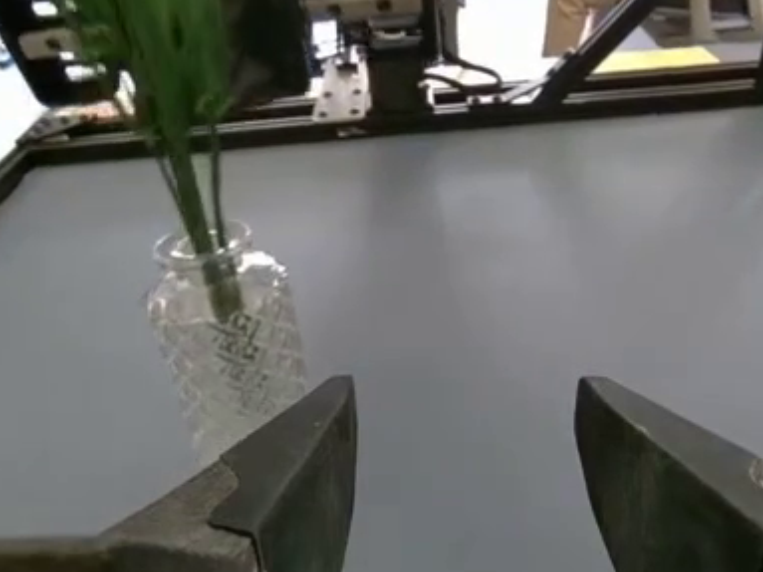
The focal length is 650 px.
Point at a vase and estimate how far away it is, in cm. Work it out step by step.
Pixel: (222, 301)
Endpoints: (165, 357), (293, 314)
Size in the image = sqrt((293 - 165)^2 + (357 - 314)^2) = 135 px
True size ≈ 4.8 cm
Distance = focal length * true size / size in the image = 650 * 4.8 / 135 = 23.1 cm
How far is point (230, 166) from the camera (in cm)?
58.4
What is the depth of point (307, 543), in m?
0.076
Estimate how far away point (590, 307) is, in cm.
39.1
